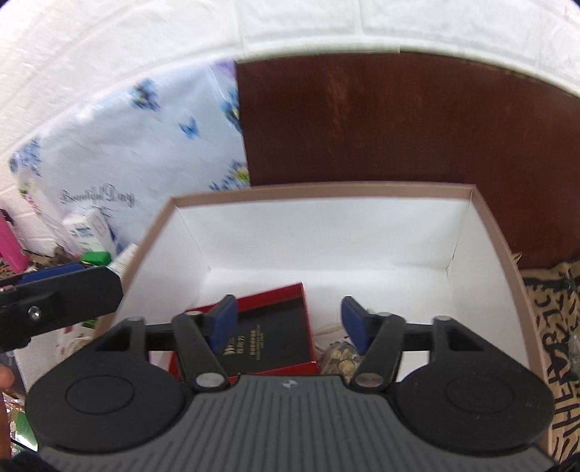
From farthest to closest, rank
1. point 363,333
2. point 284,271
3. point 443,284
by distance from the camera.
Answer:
point 284,271, point 443,284, point 363,333

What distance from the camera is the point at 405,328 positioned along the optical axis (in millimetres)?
85

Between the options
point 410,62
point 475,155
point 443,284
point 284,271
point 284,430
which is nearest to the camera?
point 284,430

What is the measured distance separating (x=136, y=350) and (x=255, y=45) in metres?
0.24

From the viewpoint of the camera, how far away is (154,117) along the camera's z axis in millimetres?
214

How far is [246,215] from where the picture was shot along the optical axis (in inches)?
10.57

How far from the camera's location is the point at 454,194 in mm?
212

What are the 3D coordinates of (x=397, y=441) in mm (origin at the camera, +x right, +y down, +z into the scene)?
(20, 38, 37)

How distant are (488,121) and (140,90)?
1.021 ft

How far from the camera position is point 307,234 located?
276mm

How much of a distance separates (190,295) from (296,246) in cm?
13.8

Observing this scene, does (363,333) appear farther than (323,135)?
No

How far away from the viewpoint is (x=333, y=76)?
0.581 feet

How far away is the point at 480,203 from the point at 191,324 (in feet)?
0.77

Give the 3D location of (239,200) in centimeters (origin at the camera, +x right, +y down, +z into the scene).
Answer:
(-5.0, -3.6, 25.9)

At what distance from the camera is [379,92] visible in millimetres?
179

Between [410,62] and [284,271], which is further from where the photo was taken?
[284,271]

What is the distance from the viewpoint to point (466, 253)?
0.23m

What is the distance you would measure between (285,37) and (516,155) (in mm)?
236

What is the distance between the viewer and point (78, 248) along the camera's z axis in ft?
1.11

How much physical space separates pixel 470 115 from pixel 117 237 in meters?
0.46

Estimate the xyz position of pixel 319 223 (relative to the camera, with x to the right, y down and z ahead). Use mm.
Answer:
(27, -15, 264)

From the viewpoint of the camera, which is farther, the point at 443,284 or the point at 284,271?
the point at 284,271
